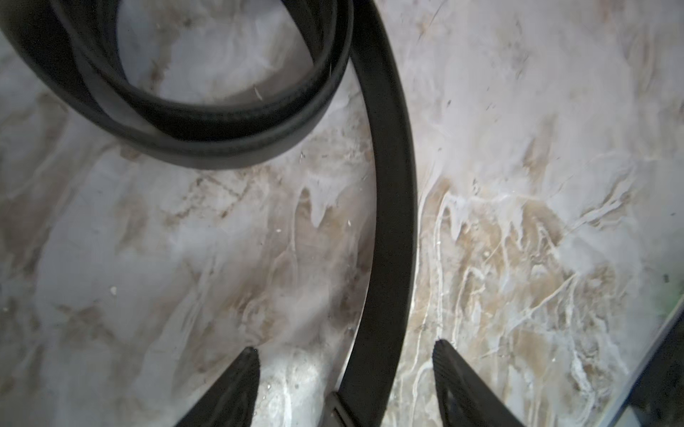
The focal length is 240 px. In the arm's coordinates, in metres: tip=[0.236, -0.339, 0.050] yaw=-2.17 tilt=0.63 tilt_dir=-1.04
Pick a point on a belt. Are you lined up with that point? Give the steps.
Belt: at (205, 137)
Where the gripper would land if lowered straight down: (318, 328)
Error right in the picture ≈ -0.055 m
Error up in the picture ≈ 0.086 m
Picture right, in the arm's axes = (cos(yaw), sin(yaw)) = (cos(-2.17), sin(-2.17)) = (-0.564, -0.826)
Picture up, in the arm's axes = (-sin(yaw), cos(yaw)) = (0.826, -0.564)
Move = error right * picture right + error up * picture up = -0.055 * (-0.564, -0.826) + 0.086 * (0.826, -0.564) = (0.102, -0.003) m
New position = tip + move = (0.236, -0.339) + (0.102, -0.003) = (0.338, -0.342) m
Length of the move = sqrt(0.102^2 + (-0.003)^2) = 0.102 m
Lined up (within 0.02 m)? 0.102 >= 0.02, so no
